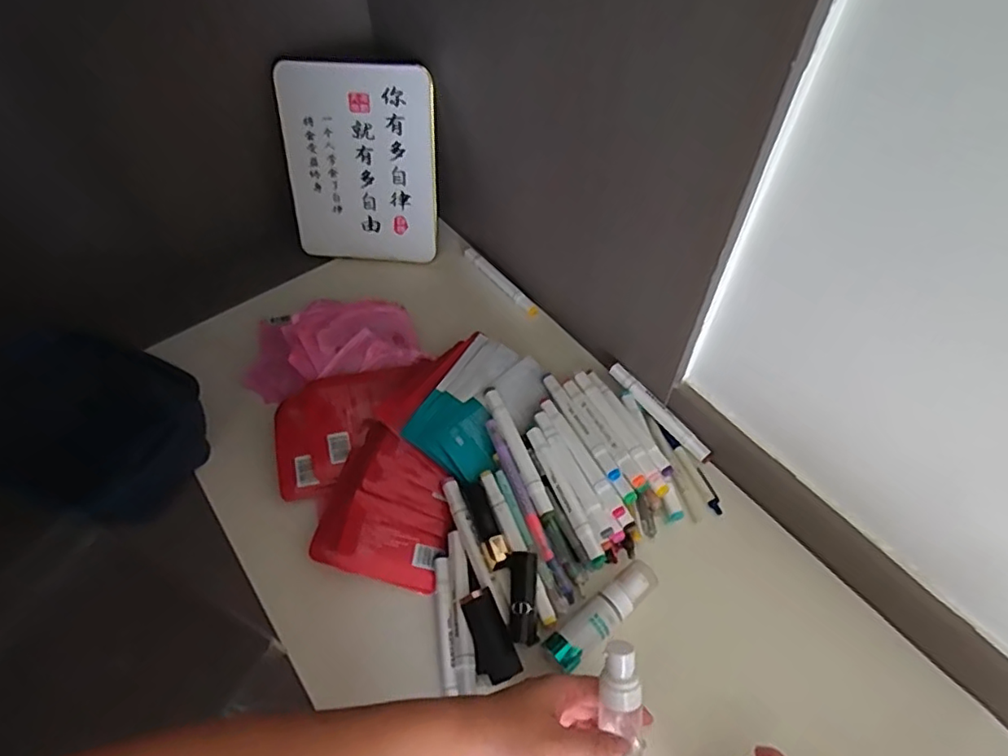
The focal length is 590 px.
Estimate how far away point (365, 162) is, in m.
0.747
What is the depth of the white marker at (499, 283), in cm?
79.2
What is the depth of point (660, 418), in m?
0.645
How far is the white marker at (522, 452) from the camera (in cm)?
59.1
